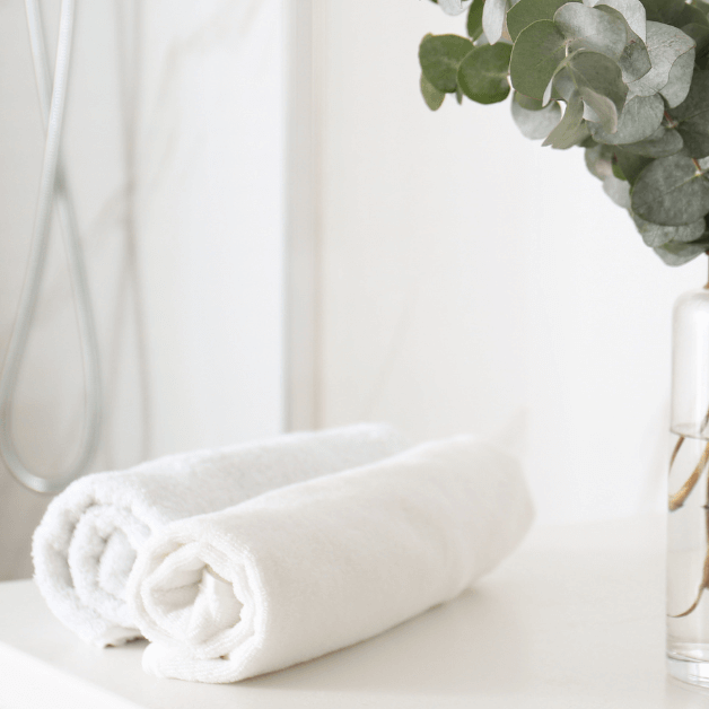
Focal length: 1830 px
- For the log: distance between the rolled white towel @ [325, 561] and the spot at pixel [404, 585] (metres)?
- 0.078 m
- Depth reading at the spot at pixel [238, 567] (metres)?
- 1.048 m
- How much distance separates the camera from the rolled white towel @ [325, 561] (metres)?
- 1.083 m
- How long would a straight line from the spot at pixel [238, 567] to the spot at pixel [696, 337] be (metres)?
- 0.297 m
